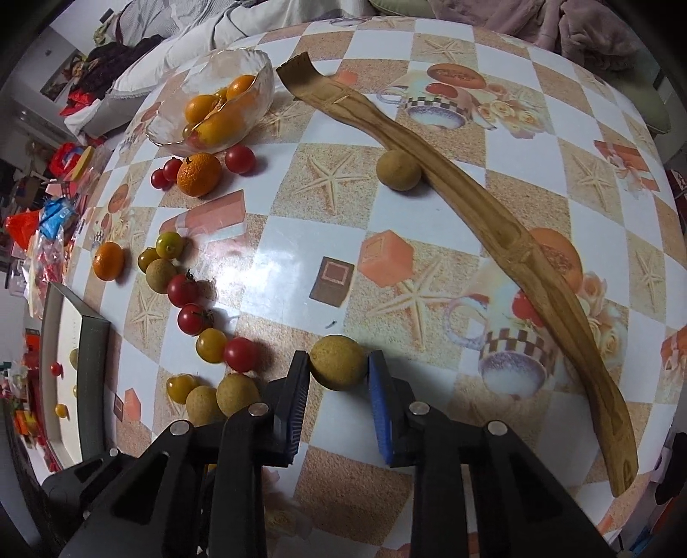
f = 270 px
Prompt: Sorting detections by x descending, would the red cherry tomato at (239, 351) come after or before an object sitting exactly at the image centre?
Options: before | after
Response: after

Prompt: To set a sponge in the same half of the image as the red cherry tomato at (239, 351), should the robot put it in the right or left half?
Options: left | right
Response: left

